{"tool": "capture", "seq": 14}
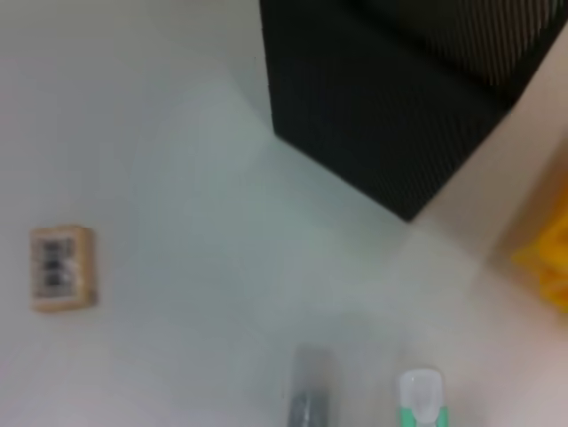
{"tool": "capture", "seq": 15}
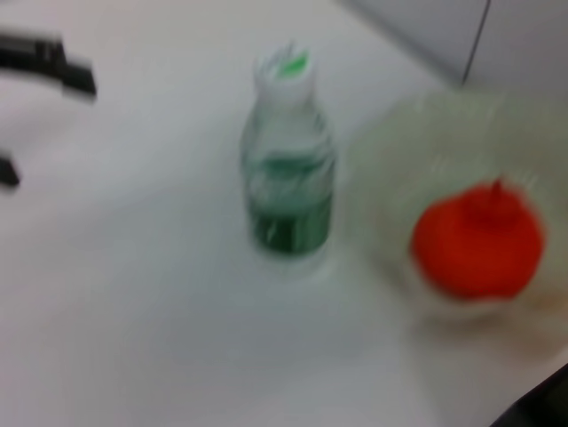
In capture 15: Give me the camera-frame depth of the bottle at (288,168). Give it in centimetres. Approximately 30.7 centimetres.
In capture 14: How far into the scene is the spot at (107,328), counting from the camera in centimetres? Approximately 21.8 centimetres.
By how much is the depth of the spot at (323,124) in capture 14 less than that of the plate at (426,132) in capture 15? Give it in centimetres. 24.8 centimetres.
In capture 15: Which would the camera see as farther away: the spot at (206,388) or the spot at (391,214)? The spot at (391,214).
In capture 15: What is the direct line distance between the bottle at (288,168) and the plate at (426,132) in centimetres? Approximately 17.9 centimetres.
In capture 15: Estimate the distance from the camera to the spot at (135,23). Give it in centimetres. Approximately 60.5 centimetres.
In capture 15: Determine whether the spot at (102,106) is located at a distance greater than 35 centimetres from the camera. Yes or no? Yes.
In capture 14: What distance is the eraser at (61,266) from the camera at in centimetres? Approximately 21.1 centimetres.
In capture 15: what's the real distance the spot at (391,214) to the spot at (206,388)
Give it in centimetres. Approximately 19.0 centimetres.
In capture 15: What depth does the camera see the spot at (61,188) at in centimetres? Approximately 45.3 centimetres.
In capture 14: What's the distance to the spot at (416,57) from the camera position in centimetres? Approximately 12.8 centimetres.
